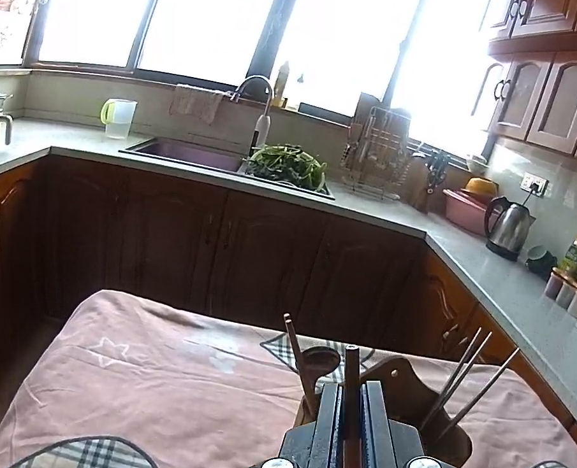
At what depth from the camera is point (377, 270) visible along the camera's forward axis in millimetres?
1405

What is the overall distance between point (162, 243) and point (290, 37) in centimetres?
119.7

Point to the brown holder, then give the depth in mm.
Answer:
(448, 436), 299 mm

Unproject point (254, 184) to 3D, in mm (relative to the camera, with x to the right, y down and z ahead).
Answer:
(-115, -165, 1295)

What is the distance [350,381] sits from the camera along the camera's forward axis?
117mm

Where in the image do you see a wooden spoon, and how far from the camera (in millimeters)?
(317,362), 279 millimeters

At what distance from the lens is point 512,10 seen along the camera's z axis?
1.301m

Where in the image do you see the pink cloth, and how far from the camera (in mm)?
(143, 397), 410 mm

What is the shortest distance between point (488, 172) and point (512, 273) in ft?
3.154

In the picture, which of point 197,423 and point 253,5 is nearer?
point 197,423

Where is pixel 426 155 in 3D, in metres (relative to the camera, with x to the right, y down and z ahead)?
(0.601, -0.365, 1.667)

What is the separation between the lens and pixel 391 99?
1908mm

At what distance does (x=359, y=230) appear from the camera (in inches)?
53.40

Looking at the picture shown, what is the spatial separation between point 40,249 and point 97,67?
1.024m

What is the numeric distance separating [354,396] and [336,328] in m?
1.424

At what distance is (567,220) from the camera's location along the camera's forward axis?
4.191ft

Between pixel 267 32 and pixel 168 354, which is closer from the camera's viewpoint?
pixel 168 354

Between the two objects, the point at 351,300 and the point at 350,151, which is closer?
the point at 351,300

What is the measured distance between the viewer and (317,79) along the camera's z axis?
1.880m

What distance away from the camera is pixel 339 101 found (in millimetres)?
1916
